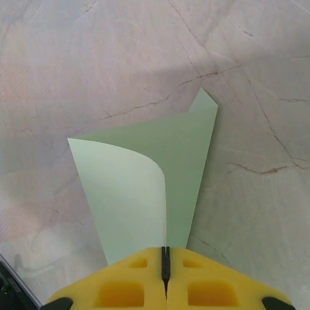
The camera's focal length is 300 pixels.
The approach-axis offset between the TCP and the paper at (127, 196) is 1.8 inches.
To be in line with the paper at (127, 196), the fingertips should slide 0.7 inches to the left.
